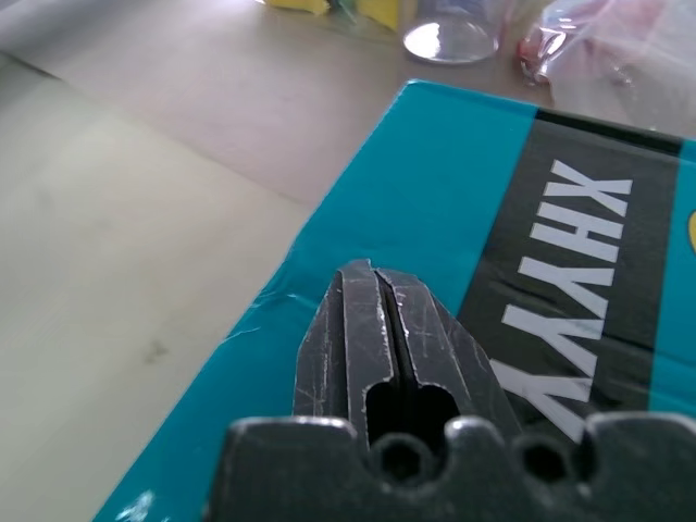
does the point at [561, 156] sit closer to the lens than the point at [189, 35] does Yes
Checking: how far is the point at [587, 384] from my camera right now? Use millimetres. 98
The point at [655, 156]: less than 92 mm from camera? No
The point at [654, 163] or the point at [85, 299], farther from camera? point at [85, 299]
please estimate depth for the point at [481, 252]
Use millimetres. 124
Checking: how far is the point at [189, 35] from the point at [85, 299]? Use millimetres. 283
